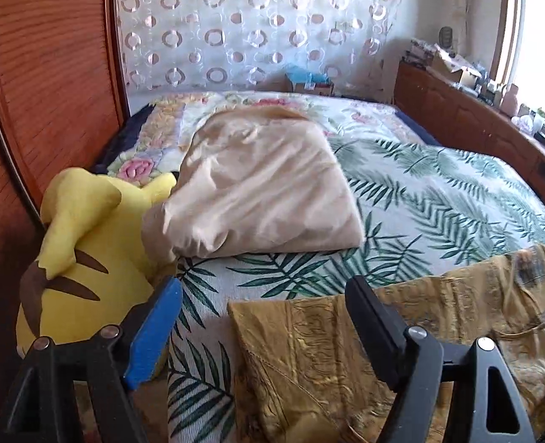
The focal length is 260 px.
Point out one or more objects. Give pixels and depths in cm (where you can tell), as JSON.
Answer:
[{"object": "folded beige cloth", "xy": [261, 196], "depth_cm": 22.7}, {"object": "wooden headboard", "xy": [28, 69]}, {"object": "yellow plush toy", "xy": [83, 260], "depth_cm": 29.3}, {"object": "mustard-gold patterned garment", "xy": [470, 303], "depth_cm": 17.2}, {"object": "palm-leaf cover", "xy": [439, 200], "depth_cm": 29.1}]

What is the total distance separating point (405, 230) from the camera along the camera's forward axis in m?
0.249

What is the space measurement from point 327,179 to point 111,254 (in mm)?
319

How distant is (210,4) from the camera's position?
1.299m

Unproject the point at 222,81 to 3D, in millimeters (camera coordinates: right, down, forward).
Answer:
(-366, -1042, 1737)

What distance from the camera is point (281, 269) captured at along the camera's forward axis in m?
0.210

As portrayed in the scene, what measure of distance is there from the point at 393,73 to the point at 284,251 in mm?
2278

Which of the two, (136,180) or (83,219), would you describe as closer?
(83,219)

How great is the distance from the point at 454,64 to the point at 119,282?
204.8 centimetres

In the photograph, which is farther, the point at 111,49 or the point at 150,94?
the point at 150,94

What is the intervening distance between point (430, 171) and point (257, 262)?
0.303m

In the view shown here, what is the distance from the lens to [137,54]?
4.740ft

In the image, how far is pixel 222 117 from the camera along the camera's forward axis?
331 mm

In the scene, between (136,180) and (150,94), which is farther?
(150,94)

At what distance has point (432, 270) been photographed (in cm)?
21.4

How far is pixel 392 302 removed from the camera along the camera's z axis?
0.171m

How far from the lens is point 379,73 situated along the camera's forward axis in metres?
1.790

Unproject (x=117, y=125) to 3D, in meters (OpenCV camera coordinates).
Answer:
(-0.665, -0.414, 0.933)
